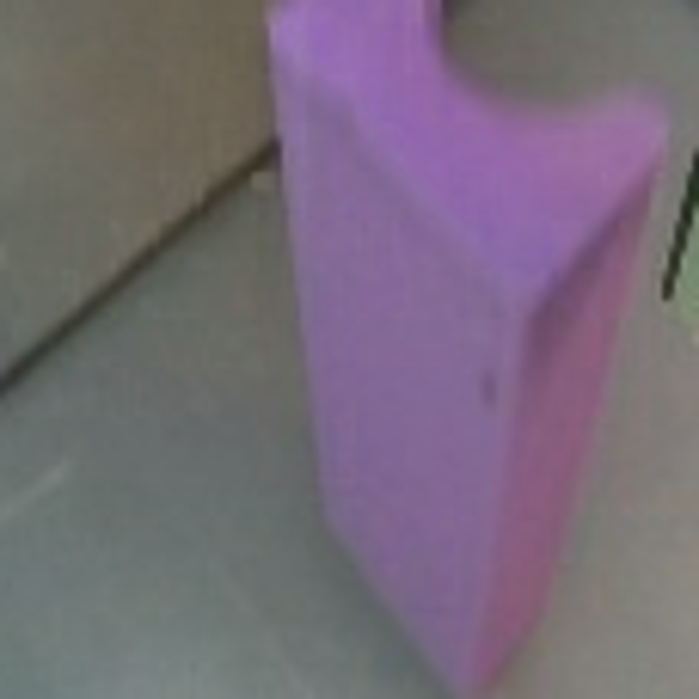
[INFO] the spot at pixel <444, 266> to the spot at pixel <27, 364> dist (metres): 0.196
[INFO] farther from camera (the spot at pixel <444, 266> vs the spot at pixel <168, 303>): spot at pixel <168, 303>
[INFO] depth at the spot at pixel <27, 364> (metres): 0.304
